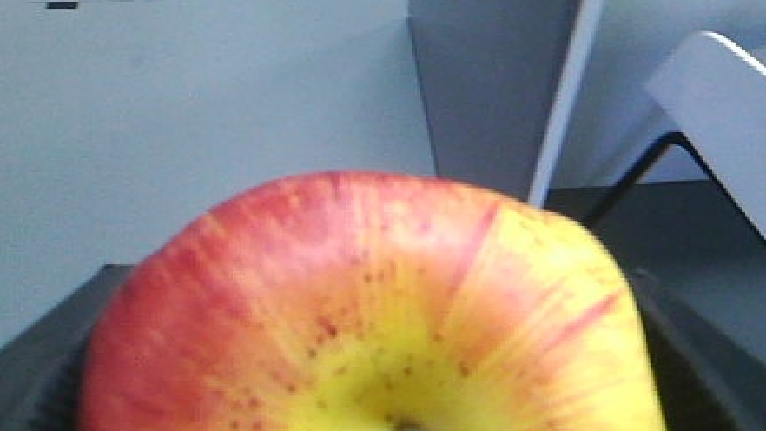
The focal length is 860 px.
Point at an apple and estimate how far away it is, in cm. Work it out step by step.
Position in the image: (362, 365)
Edges: (85, 366), (648, 366)
Apparent size = 648 - 85 = 563 px
Actual size ≈ 6.2 cm
Distance from the camera = focal length · actual size / apparent size = 860 · 6.2 / 563 = 9.5 cm
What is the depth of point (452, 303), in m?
0.093
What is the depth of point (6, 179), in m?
1.527
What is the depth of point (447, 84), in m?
1.395
